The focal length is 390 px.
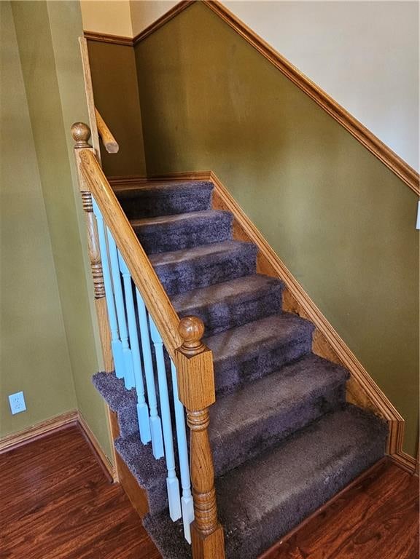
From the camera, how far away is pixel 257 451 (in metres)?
1.64

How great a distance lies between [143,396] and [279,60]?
1.71m

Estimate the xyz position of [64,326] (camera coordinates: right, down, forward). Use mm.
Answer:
(-819, 265, 2197)

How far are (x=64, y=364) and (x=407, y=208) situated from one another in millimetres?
1949

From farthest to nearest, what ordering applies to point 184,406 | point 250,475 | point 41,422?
point 41,422 → point 250,475 → point 184,406

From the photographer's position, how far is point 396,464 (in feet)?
5.88

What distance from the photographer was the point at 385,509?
156 centimetres

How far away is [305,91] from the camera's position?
1.87 meters

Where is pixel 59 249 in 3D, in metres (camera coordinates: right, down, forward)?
(-0.75, -0.15, 1.95)

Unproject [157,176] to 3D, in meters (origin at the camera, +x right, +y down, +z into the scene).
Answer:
(-0.43, -0.84, 3.19)

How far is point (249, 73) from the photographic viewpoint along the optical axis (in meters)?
2.16

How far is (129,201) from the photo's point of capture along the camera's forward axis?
2348 mm

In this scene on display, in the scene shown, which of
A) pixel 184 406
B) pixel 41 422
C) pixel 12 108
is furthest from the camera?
pixel 41 422

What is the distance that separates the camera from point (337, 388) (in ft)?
6.23

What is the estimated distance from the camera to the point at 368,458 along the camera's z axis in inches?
68.0

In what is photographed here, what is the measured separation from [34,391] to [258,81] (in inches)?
83.5

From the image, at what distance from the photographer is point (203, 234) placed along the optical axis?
94.1 inches

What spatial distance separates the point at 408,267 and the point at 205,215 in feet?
4.00

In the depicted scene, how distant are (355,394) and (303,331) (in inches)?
15.4

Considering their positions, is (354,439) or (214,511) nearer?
(214,511)

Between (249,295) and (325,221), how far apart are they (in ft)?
1.77

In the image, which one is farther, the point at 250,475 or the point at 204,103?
the point at 204,103
